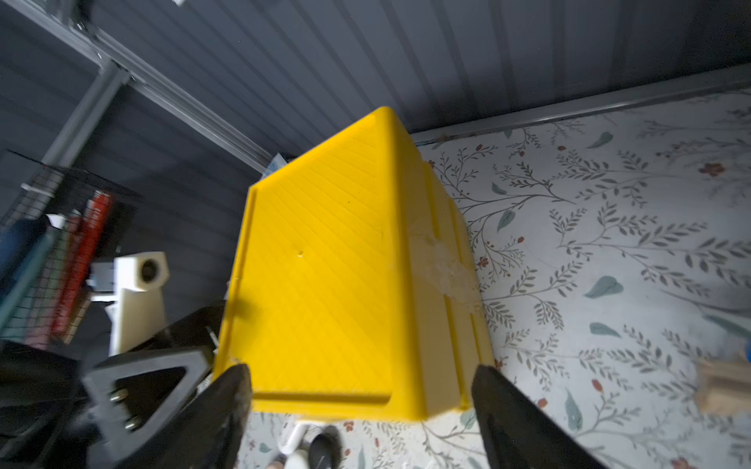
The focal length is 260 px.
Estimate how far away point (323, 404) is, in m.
0.152
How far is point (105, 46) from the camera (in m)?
0.503
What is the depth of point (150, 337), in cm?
24.7
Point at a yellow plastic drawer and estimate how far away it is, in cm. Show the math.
Location: (348, 329)
Edges: (349, 417), (356, 122)
Size in pixels = √((356 - 349)² + (417 - 122)²) = 295 px
Actual size ≈ 19.9 cm
Depth = focal length × actual size / size in pixels = 260 × 19.9 / 295 = 17.5 cm
